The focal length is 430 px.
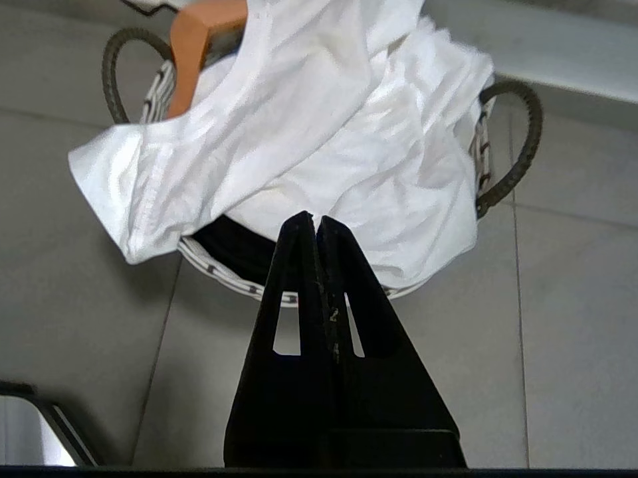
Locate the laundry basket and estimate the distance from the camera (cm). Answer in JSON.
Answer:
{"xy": [224, 275], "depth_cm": 39.1}

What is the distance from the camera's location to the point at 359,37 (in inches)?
17.70

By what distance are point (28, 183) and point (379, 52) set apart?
2.043 ft

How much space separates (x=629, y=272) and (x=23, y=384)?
104.0cm

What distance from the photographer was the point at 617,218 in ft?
2.887

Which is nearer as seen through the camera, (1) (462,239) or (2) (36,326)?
(1) (462,239)

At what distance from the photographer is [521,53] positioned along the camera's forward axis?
2.718 ft

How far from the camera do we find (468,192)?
392mm

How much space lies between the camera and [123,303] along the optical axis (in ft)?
2.187

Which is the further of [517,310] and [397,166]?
[517,310]

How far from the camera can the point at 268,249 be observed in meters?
0.434

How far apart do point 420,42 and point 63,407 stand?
677 millimetres

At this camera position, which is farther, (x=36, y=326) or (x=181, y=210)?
(x=36, y=326)

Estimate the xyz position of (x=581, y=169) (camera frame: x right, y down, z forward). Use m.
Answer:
(0.519, -0.138, 0.905)

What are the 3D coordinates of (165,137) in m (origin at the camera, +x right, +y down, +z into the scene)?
(-0.138, -0.092, 0.378)

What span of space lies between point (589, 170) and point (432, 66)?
0.611 m

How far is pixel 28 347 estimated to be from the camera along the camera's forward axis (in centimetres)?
62.0

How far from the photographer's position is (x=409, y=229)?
0.391 m
